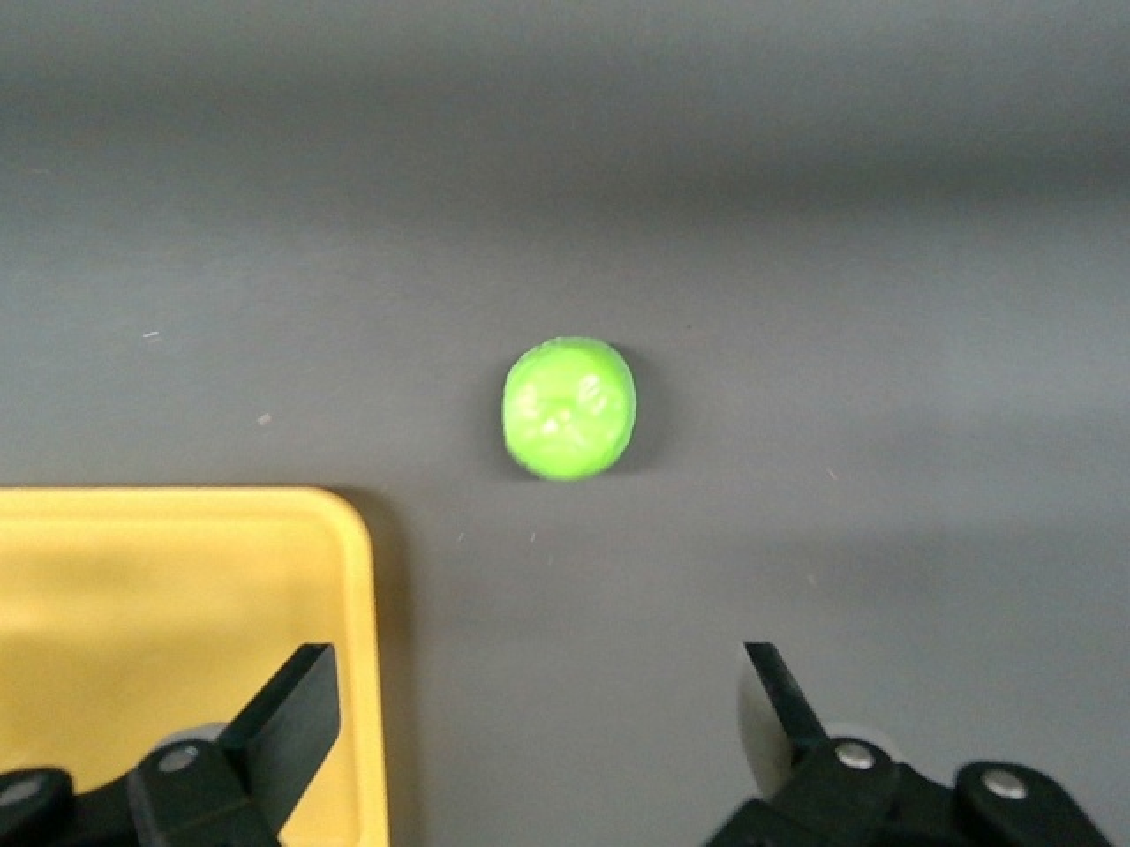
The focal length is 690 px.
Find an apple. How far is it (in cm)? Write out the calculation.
Pixel: (571, 408)
Opposite edges: (569, 337), (569, 480)
Span in the image = 480 - 337 = 143 px
True span ≈ 6.8 cm
Distance = focal length * true span / span in the image = 690 * 6.8 / 143 = 32.8 cm
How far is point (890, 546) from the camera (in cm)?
39.1
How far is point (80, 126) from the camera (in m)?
0.37
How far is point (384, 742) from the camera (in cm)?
41.7
